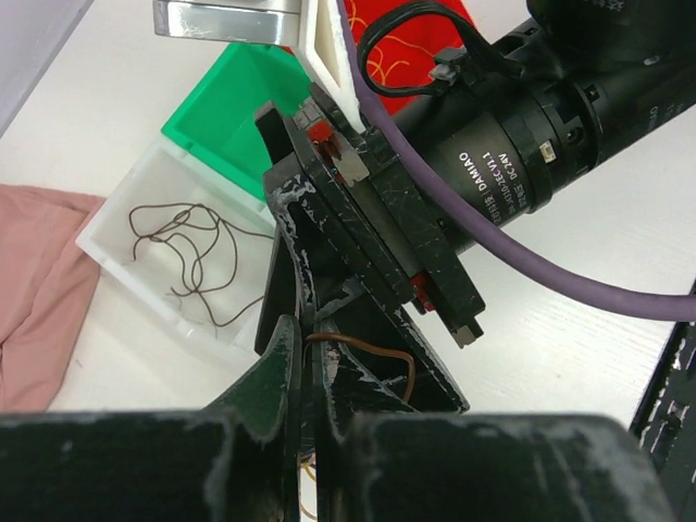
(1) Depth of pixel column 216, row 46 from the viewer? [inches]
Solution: approximately 20.2 in
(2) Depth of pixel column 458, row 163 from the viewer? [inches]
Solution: approximately 5.9 in
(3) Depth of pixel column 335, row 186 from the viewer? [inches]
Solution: approximately 4.5 in
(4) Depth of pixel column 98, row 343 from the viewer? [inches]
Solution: approximately 17.5 in
